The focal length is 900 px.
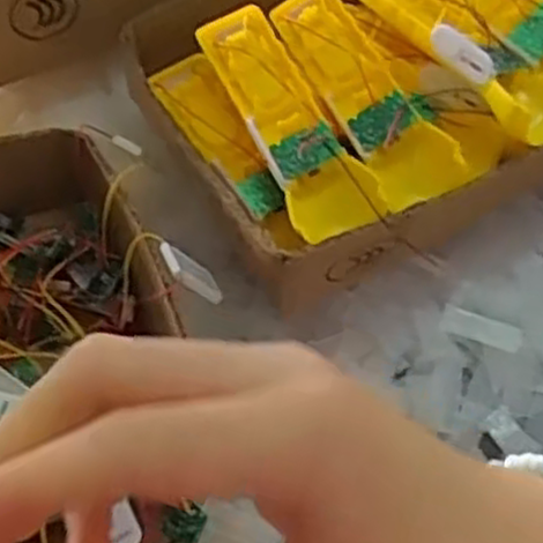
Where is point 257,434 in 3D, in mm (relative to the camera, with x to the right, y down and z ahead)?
(-3, 33, 185)

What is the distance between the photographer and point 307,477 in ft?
0.603

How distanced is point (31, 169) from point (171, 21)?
129 millimetres

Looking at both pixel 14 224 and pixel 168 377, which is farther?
pixel 14 224

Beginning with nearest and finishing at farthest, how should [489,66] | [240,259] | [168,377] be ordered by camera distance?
[168,377] → [489,66] → [240,259]

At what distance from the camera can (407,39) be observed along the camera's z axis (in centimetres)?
55.5

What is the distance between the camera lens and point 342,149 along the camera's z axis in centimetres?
49.8

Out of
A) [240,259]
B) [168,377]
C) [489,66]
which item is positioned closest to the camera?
[168,377]

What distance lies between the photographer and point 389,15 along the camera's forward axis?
0.562 m

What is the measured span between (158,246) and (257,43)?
0.462ft

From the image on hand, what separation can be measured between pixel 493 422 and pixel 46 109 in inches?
15.02

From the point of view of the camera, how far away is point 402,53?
1.836ft

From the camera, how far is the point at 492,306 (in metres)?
0.558

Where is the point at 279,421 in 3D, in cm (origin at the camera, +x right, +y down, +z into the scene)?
(0.2, 3.1, 18.5)

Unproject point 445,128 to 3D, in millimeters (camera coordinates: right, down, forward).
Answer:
(103, -85, 529)

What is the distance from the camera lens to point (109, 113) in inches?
26.16

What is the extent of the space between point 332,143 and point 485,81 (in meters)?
0.099

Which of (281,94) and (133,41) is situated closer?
(281,94)

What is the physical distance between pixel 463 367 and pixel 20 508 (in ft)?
1.320

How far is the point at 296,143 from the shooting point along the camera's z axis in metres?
0.499

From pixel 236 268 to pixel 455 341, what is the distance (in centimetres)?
14.4

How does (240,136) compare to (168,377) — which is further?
(240,136)

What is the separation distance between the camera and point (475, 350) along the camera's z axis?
0.548 metres
